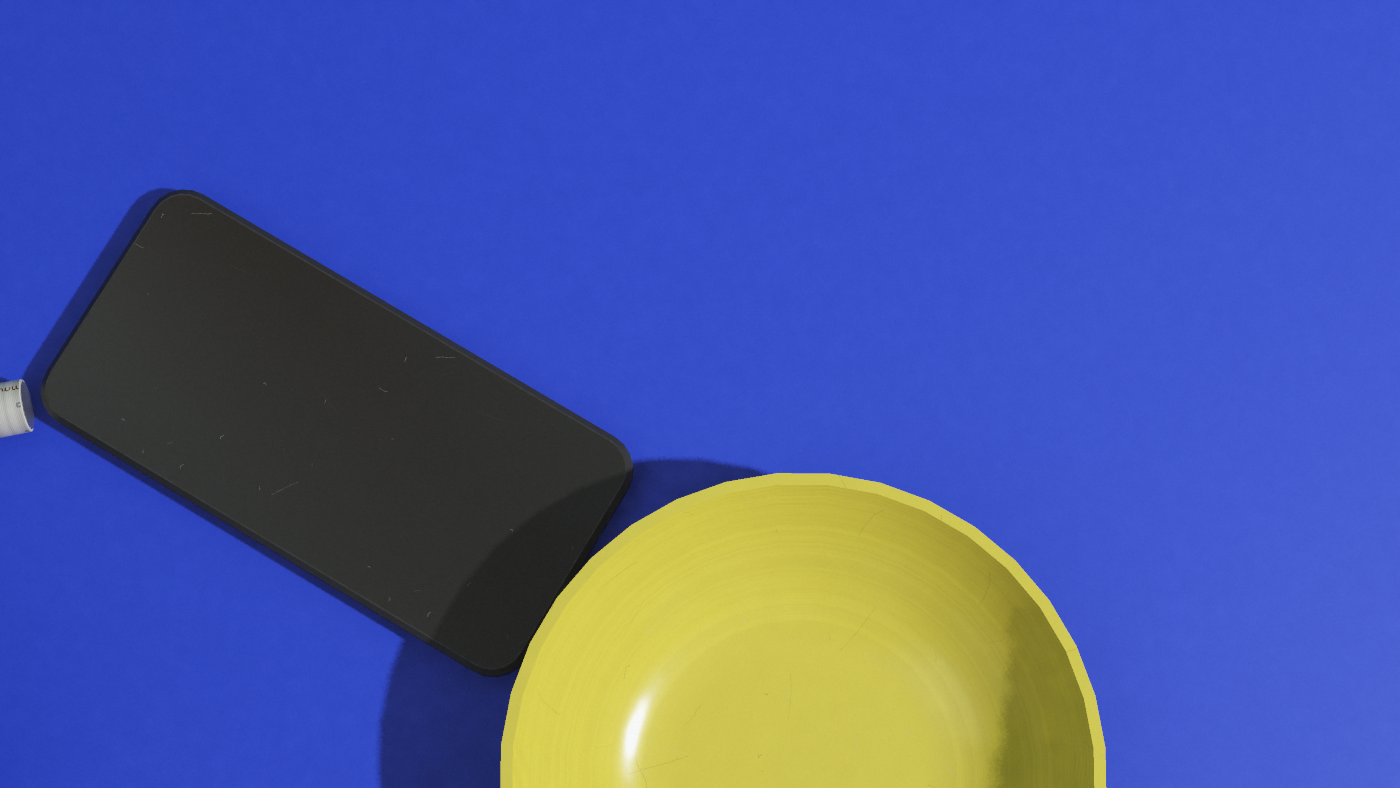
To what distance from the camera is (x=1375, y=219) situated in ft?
2.576

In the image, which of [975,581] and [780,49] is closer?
[975,581]

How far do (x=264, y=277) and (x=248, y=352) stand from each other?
21 mm

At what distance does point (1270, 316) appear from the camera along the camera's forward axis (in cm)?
78.1

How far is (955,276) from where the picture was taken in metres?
0.783

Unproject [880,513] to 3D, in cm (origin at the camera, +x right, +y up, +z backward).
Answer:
(4.6, -3.1, -74.3)

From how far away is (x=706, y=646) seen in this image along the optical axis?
2.497 feet

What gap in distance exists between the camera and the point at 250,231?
77.6 cm

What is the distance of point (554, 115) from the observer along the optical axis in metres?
0.790

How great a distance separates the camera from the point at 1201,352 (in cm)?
77.9

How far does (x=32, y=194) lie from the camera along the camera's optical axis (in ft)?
2.581

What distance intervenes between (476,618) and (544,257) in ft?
0.329

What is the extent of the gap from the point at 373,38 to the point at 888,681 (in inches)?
8.83

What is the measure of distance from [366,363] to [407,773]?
109mm

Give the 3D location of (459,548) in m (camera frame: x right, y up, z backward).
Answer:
(-0.063, -0.041, -0.762)
